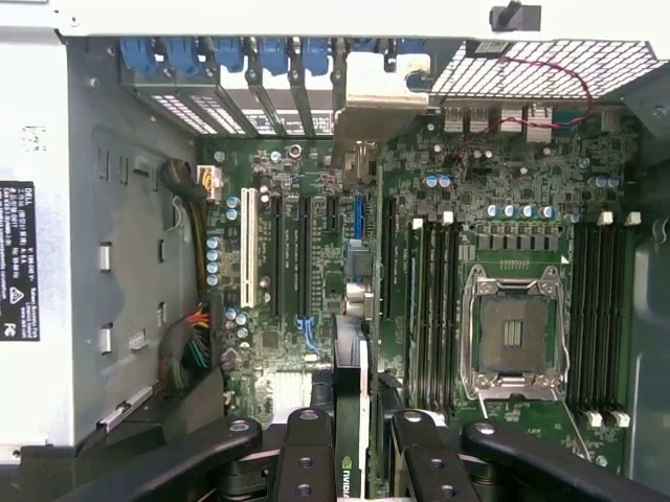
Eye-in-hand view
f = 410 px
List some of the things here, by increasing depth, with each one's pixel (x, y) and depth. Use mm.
blue plastic latch: [404, 46], 180 mm
blue plastic latch: [272, 51], 181 mm
blue plastic latch: [181, 52], 182 mm
blue plastic latch: [137, 53], 182 mm
blue plastic latch: [228, 52], 183 mm
blue plastic latch: [315, 61], 184 mm
blue plastic latch: [357, 44], 186 mm
silver metal bracket: [126, 408], 203 mm
black cable bundle: [176, 174], 243 mm
green computer motherboard: [503, 265], 307 mm
silver CPU socket: [513, 329], 308 mm

